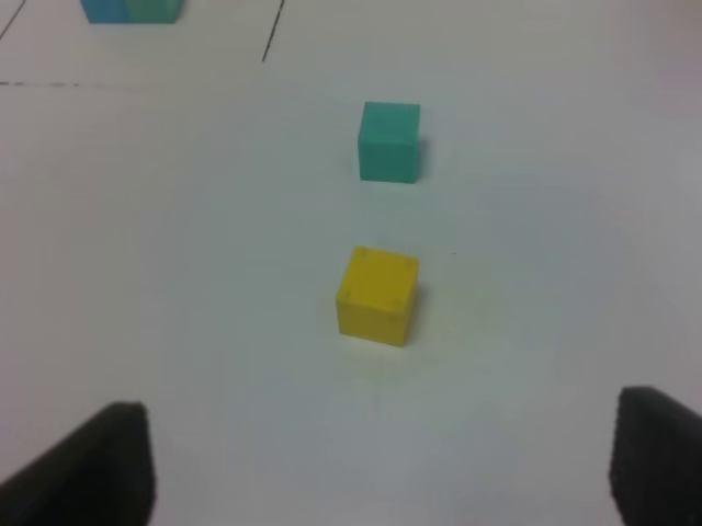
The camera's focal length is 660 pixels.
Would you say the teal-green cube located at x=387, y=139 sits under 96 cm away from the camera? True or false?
True.

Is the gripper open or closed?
It is open.

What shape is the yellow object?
It is shaped like a cube.

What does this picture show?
A close view of a pale tabletop with a few coloured blocks and some thin dark lines on it, and two dark gripper fingers at the bottom corners.

